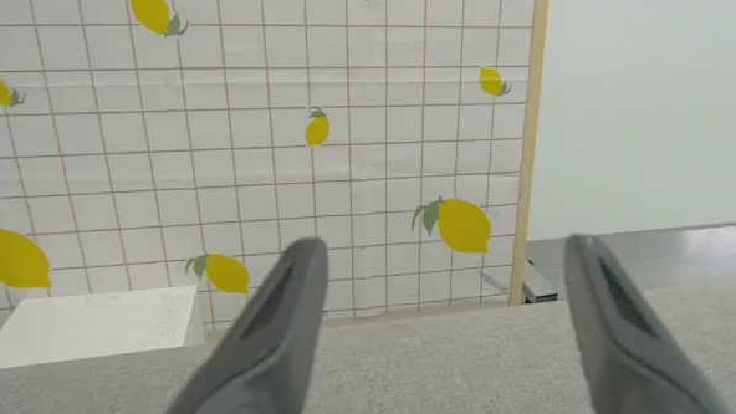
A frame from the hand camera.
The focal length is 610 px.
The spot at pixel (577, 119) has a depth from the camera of 1055 millimetres.
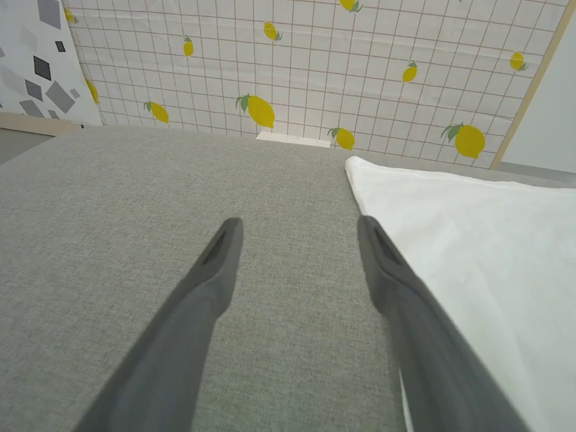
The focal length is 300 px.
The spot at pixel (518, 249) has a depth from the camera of 227 millimetres.
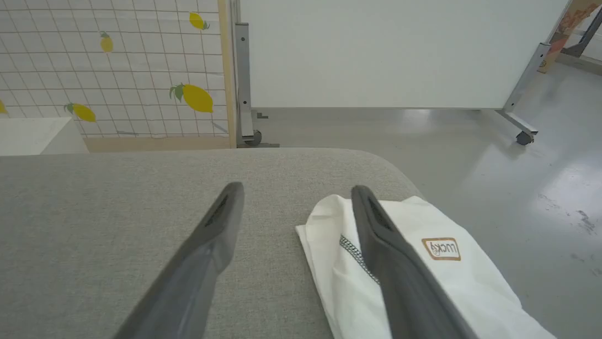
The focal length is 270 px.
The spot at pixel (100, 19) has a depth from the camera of 614 millimetres.
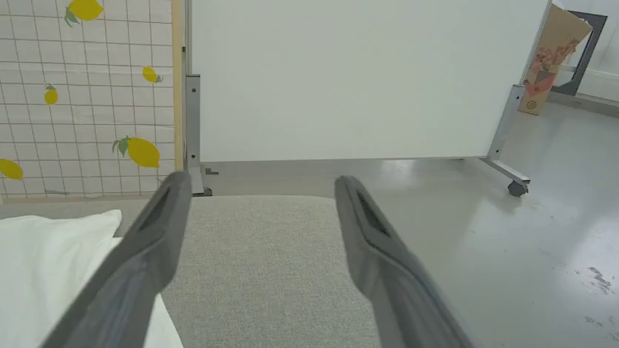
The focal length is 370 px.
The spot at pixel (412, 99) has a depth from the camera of 1303 millimetres.
